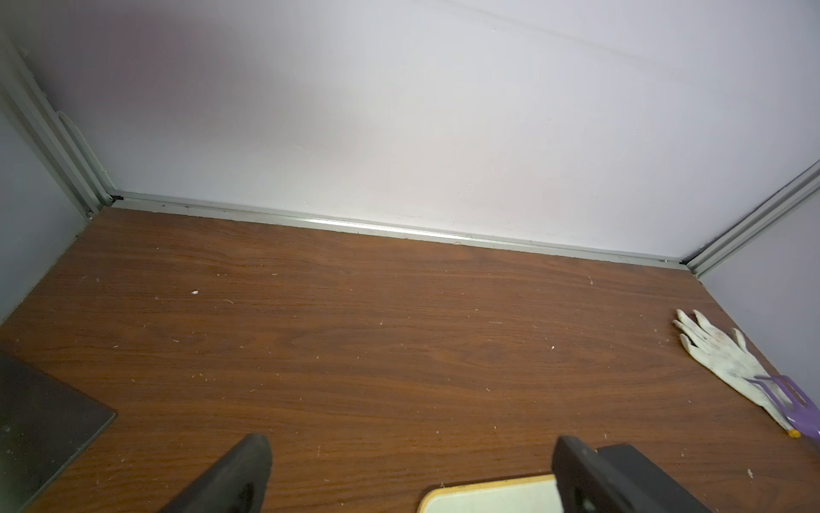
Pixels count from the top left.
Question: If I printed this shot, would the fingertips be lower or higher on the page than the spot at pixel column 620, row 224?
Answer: Lower.

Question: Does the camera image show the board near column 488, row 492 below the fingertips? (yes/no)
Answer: Yes.

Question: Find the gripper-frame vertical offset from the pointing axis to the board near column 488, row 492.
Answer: Down: 21.8 centimetres.

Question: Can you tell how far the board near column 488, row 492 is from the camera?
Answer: 28.3 centimetres.

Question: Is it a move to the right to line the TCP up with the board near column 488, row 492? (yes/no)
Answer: Yes.

